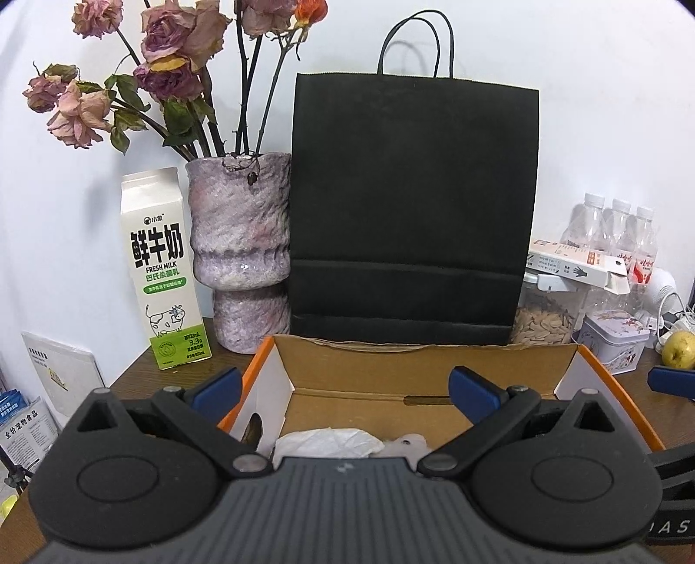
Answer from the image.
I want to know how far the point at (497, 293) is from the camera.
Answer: Estimated at 0.33 m.
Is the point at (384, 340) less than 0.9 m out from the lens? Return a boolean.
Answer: True
